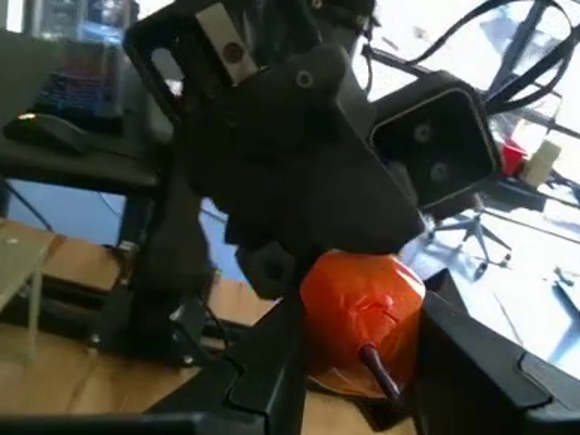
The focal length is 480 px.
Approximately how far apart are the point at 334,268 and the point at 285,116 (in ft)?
0.216

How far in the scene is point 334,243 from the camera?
0.360ft

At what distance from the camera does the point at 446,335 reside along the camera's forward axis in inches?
3.12

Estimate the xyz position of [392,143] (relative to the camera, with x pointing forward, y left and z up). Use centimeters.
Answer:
(19.4, -4.2, 3.0)

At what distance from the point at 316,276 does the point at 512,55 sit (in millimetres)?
3875

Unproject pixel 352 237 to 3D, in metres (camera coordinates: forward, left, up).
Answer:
(0.107, -0.014, -0.004)

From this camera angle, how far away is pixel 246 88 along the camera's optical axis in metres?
0.145

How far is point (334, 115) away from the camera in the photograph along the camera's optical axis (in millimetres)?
133

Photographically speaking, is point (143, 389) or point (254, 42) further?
point (143, 389)

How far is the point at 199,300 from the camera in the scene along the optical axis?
0.627m

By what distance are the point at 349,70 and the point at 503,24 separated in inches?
148.65

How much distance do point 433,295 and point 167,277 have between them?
1.538ft

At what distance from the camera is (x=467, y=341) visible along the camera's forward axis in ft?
0.249

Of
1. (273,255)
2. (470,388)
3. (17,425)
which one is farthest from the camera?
(273,255)

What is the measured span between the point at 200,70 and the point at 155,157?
0.752m

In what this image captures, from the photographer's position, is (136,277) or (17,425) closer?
(17,425)

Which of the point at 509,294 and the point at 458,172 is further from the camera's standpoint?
the point at 509,294

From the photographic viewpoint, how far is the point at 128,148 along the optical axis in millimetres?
871

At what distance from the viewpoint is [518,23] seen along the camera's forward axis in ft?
10.933

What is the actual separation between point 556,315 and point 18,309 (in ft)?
10.289

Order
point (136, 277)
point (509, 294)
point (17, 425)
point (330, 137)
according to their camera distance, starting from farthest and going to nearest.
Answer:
1. point (509, 294)
2. point (136, 277)
3. point (330, 137)
4. point (17, 425)

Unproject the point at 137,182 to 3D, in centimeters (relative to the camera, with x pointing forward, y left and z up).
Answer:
(81.8, 25.1, 5.8)

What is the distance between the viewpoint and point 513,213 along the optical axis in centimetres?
367.8
